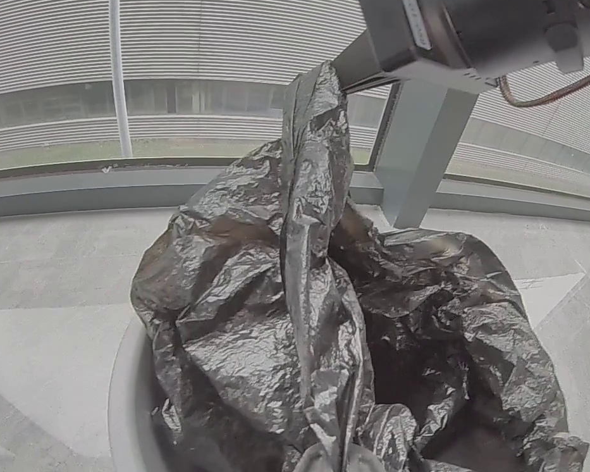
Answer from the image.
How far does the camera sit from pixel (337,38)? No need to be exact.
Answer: 545mm
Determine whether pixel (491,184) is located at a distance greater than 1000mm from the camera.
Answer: no
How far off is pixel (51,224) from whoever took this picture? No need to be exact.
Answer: 516mm
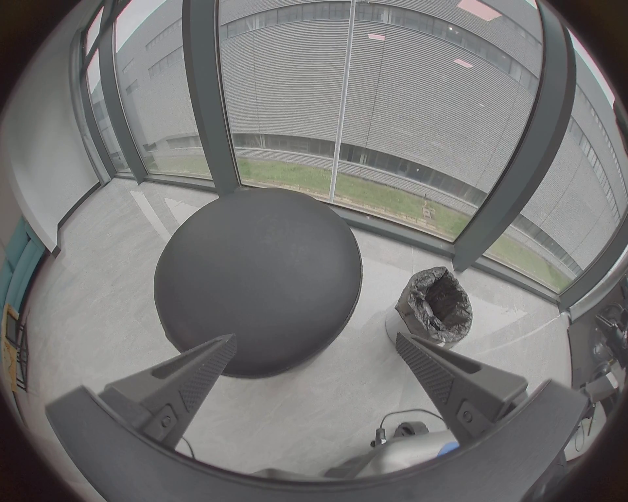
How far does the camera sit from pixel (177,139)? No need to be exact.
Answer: 876mm
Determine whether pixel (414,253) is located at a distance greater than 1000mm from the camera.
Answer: no
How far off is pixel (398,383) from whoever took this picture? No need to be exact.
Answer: 464mm
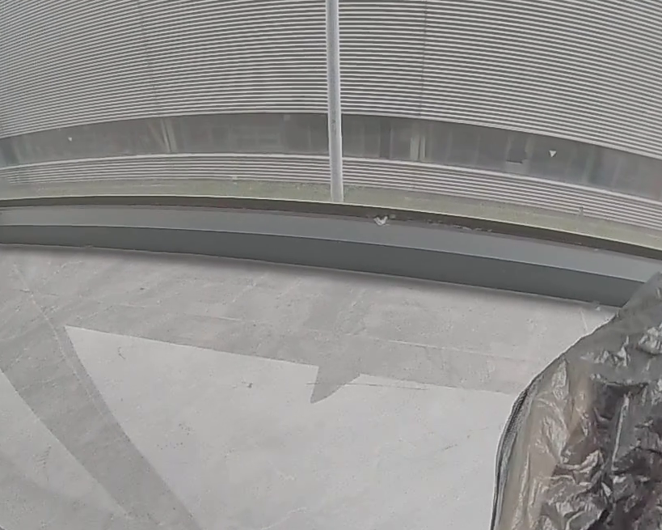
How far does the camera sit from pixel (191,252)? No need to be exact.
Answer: 613mm
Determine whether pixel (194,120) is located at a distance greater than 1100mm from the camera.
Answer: no
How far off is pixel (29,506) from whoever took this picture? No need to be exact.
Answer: 299mm
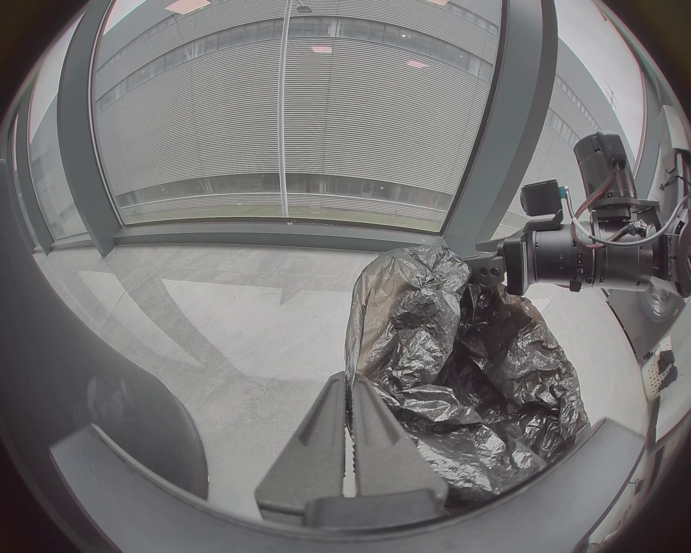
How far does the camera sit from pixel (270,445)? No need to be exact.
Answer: 219mm
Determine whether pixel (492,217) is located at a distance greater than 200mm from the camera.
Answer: yes
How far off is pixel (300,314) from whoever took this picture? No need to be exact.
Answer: 400mm
